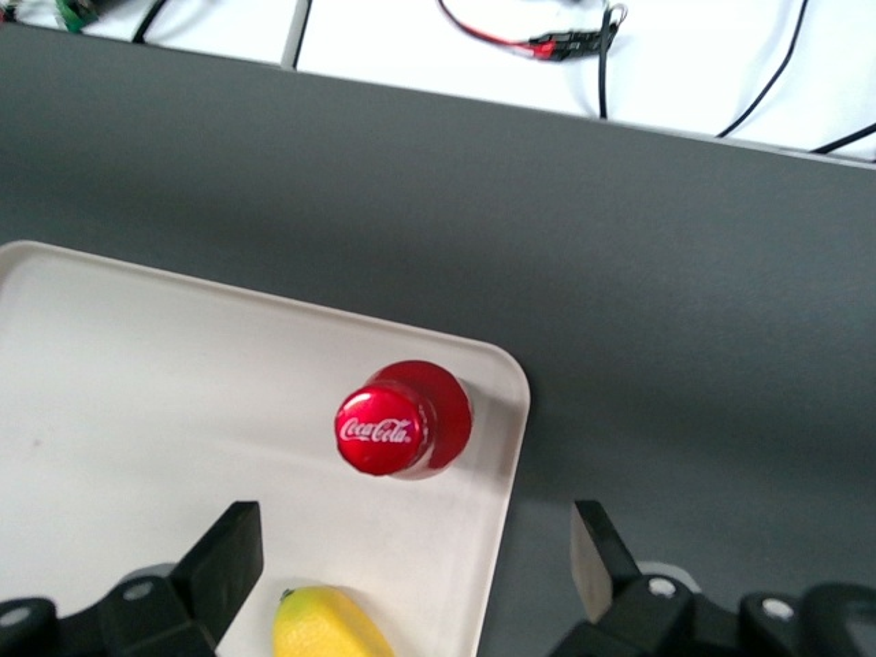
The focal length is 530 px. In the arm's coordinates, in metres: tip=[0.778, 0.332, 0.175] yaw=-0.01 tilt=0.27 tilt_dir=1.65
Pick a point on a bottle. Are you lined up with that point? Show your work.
Bottle: at (403, 427)
Spot straight below the gripper: (426, 478)
Offset right in the picture ≈ -0.003 m
Offset up in the picture ≈ 0.024 m
Picture right, in the arm's axes = (cos(yaw), sin(yaw)) = (cos(-0.01), sin(-0.01)) = (1.000, -0.010)
Picture up, in the arm's axes = (-sin(yaw), cos(yaw)) = (0.010, 1.000)
Move = offset right × picture right + offset up × picture up = -0.003 × (1.000, -0.010) + 0.024 × (0.010, 1.000) = (-0.003, 0.024) m
Goal = tip + move = (0.778, 0.332) + (-0.003, 0.024) = (0.775, 0.356) m
Distance to move = √((-0.003)² + 0.024²) = 0.024 m
Lined up (within 0.02 m)? 0.024 ≥ 0.02, so no
